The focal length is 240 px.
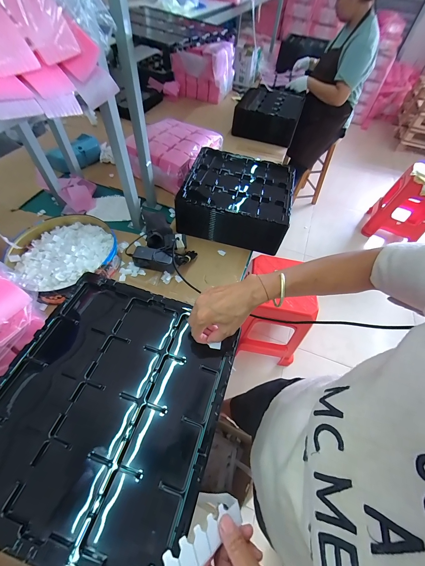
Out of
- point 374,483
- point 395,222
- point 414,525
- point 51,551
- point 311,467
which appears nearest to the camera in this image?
point 414,525

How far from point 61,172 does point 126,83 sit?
1.734ft

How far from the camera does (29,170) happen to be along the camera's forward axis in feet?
2.889

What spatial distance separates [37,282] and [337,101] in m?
1.890

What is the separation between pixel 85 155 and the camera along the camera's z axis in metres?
1.011

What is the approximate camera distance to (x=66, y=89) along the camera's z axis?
17.20 inches

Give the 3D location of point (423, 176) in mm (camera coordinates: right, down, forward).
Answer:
(1433, -729, 1615)

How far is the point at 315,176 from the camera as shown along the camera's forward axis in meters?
2.011

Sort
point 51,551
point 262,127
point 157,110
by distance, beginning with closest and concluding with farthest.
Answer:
point 51,551 < point 262,127 < point 157,110

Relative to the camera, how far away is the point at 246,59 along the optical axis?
1609mm

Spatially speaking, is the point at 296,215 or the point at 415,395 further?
the point at 296,215

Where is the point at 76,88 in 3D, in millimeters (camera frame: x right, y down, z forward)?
(-255, -366, 445)

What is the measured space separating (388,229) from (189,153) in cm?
175.0

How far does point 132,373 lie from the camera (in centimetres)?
61.2

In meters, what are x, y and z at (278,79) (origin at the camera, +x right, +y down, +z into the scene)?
(0.435, -1.345, 1.567)

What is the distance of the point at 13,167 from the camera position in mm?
852

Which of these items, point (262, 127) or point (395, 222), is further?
point (395, 222)

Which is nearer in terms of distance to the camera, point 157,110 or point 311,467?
point 311,467

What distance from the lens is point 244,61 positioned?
160.7 centimetres

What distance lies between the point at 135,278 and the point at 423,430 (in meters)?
0.702

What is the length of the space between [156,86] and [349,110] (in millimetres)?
1262

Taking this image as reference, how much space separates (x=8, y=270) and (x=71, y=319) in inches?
8.72

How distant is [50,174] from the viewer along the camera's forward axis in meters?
0.807
